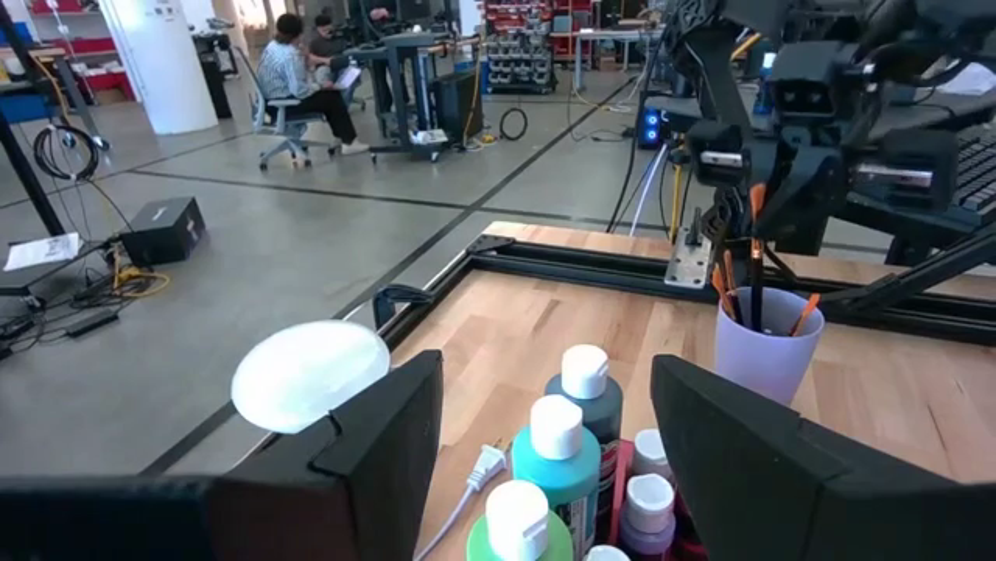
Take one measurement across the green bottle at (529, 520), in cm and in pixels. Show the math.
Physical size ~ 4.0 cm
Edge pixels: (476, 520), (561, 520)
Size in the image = 561 - 476 = 85 px
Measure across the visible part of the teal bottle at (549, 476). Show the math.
Physical size ~ 4.5 cm
Edge pixels: (514, 476), (598, 476)
Size in the image = 598 - 514 = 84 px
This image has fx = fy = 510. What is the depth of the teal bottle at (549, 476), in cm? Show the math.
Distance = focal length * physical size / size in the image = 510 * 4.5 / 84 = 27.3 cm
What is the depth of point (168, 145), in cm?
511.7
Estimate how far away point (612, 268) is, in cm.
71.9
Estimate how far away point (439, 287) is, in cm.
69.2
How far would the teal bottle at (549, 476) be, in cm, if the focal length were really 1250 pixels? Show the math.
Distance = focal length * physical size / size in the image = 1250 * 4.5 / 84 = 67.0 cm
